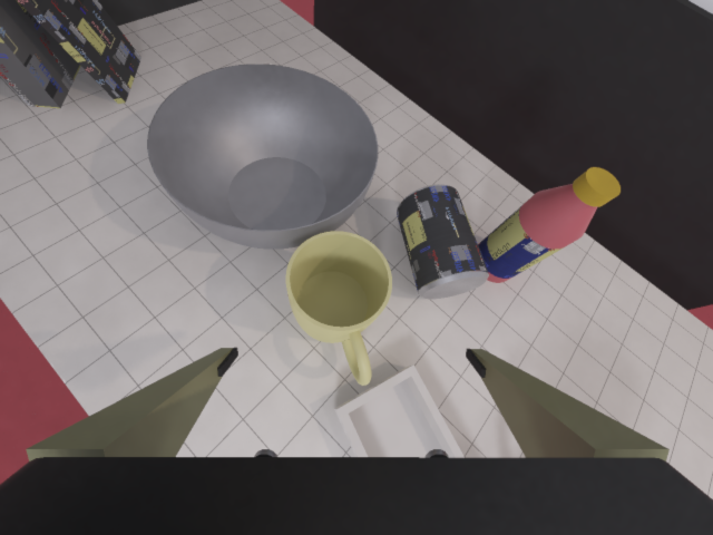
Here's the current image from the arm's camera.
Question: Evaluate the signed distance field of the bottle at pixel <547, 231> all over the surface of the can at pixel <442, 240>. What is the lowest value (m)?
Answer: Approximately 0.021 m

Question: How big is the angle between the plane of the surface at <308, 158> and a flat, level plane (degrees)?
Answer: Approximately 37°

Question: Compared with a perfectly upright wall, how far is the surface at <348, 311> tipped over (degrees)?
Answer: Approximately 90°

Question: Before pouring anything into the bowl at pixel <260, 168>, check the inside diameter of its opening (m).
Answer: Approximately 0.210 m

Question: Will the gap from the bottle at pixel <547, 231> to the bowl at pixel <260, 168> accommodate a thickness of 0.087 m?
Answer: Yes

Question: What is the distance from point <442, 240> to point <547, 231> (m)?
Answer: Approximately 0.091 m

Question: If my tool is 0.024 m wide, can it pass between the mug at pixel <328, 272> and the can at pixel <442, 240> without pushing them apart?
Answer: Yes

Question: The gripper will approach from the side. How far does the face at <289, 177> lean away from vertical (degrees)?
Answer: Approximately 90°

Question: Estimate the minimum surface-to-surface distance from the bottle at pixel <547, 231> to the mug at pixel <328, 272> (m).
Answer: Approximately 0.141 m

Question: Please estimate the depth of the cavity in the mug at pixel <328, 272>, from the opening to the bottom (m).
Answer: Approximately 0.076 m

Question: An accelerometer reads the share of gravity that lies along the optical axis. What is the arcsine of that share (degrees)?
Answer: Approximately 65°

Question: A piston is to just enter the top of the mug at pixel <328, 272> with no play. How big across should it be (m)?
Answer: Approximately 0.082 m

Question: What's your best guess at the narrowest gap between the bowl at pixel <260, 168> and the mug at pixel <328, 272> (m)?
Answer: Approximately 0.006 m

